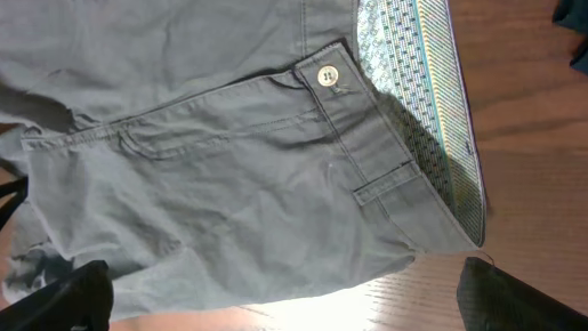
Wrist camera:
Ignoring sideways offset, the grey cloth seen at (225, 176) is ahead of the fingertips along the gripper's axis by 8.6 in.
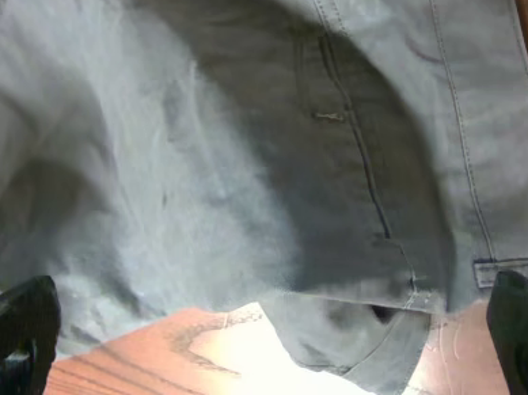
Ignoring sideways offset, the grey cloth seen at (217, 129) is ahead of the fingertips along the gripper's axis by 3.9 in.
